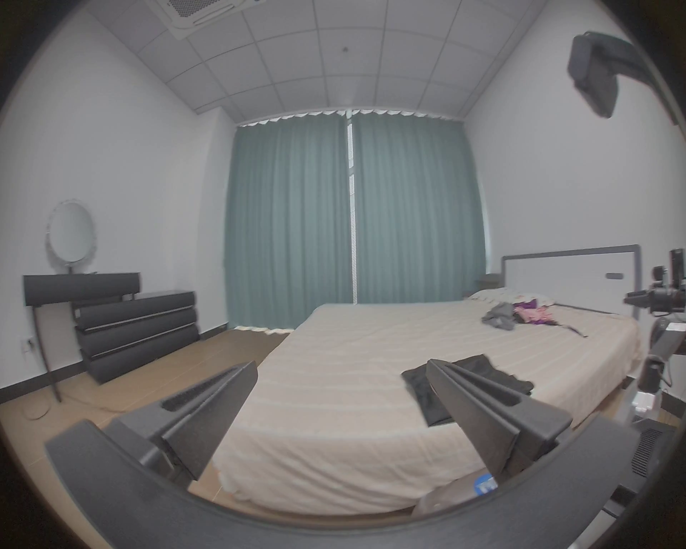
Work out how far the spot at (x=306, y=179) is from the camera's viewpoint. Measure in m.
roughly 2.04m
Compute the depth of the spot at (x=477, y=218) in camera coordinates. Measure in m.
roughly 1.95m
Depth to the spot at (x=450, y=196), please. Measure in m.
roughly 1.96m
